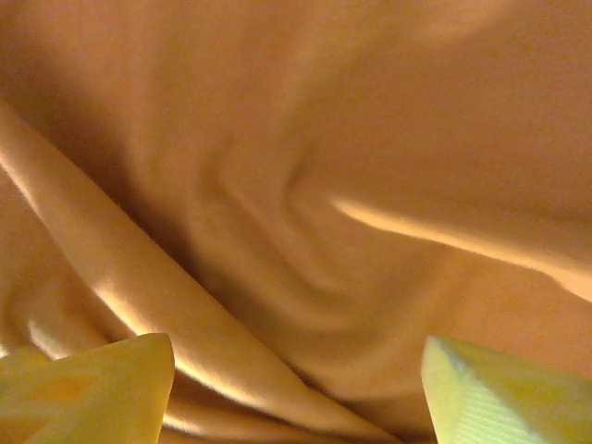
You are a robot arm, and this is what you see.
closest between pixel (322, 367) and pixel (386, 253): pixel (386, 253)
estimated depth of pixel (159, 55) (centimetres): 11.0
viewer distance to pixel (463, 265) (centimetres): 11.8
pixel (171, 326) camera depth (centimetres): 12.8
